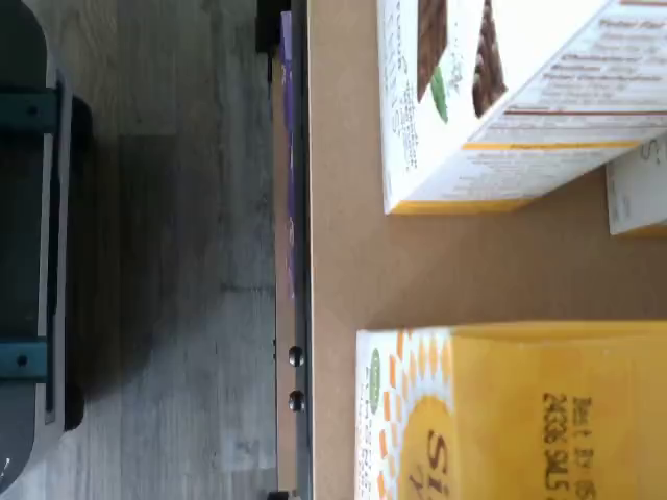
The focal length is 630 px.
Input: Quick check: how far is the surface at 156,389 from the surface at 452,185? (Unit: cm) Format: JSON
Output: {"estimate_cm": 81.5}
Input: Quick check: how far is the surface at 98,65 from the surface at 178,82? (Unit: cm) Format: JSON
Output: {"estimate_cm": 12.3}
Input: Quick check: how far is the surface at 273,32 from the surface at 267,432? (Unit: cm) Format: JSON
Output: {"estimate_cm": 58.9}
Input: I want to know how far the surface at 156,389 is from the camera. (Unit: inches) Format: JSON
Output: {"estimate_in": 36.5}
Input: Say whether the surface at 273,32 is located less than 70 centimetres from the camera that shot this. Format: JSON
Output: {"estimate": false}
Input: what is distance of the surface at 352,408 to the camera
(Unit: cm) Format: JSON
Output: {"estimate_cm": 24.1}
